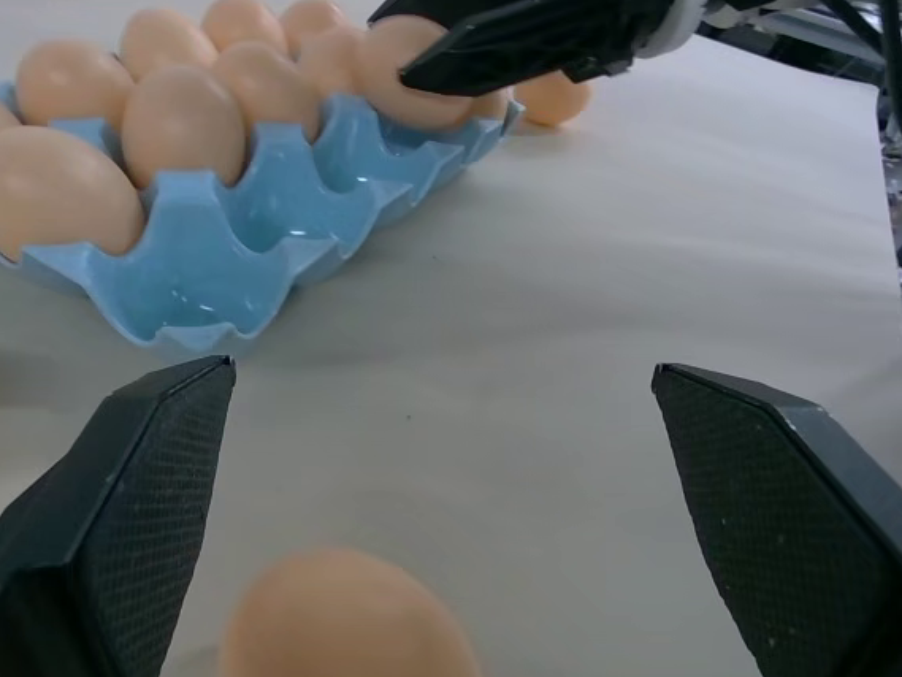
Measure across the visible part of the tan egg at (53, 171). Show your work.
Actual span ≈ 3.1 cm
Endpoints: (52, 129), (57, 243)
Span in pixels = √((57 − 52)² + (243 − 129)²) = 114 px
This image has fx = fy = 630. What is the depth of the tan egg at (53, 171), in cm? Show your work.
Depth = focal length × actual span / span in pixels = 630 × 3.1 / 114 = 17.1 cm
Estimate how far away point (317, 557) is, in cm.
11.0
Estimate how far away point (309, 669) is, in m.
0.095
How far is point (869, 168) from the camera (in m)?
0.416
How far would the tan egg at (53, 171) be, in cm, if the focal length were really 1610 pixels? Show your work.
Depth = focal length × actual span / span in pixels = 1610 × 3.1 / 114 = 43.8 cm
